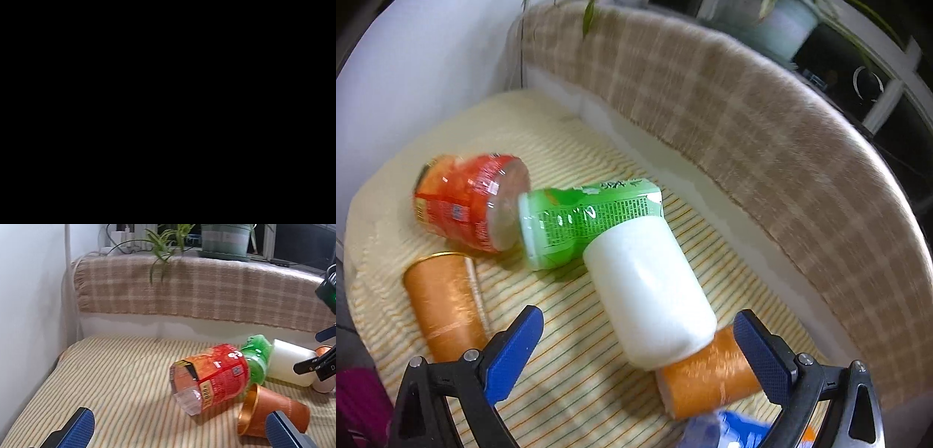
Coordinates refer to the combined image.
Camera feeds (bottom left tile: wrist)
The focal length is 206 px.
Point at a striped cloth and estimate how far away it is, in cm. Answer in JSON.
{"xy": [127, 442], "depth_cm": 24.1}
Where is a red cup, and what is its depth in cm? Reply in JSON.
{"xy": [209, 378], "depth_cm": 25.6}
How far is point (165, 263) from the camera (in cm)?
40.3
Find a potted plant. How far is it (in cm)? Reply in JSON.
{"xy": [224, 234], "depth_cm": 45.3}
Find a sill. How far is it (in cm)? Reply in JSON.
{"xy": [211, 291], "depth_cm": 43.2}
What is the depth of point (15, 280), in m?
0.280
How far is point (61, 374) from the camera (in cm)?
35.9
